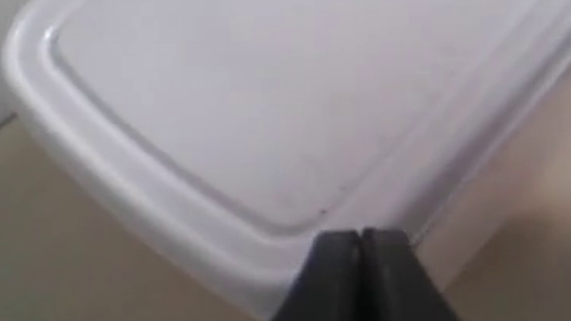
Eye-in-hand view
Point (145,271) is 0.0 centimeters above the table.
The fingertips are 9.0 centimeters off the table.
